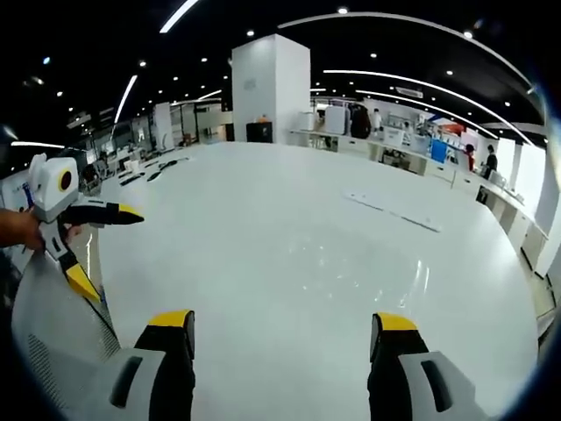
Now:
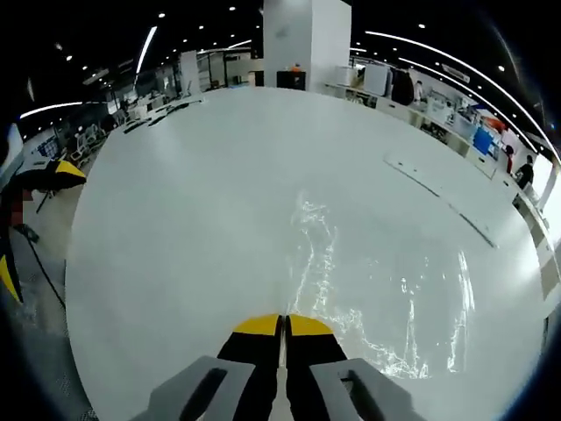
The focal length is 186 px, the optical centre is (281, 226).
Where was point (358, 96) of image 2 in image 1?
[322, 137]
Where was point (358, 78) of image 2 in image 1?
[319, 120]
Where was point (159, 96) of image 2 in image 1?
[137, 149]
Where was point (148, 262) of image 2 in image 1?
[195, 273]
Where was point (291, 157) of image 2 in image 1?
[275, 203]
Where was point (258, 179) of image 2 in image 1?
[257, 220]
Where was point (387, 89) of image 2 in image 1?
[347, 127]
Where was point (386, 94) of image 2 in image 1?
[345, 132]
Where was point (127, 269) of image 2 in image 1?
[178, 280]
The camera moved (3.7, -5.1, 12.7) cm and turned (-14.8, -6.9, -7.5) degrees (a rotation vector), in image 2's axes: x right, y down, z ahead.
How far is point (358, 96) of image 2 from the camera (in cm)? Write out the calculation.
Match in image 1: (322, 137)
Lens distortion: too large to triangulate
Depth by eye ≈ 206.0 cm
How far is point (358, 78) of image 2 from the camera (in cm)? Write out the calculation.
Match in image 1: (319, 120)
Lens distortion: too large to triangulate
Depth by eye ≈ 162.0 cm
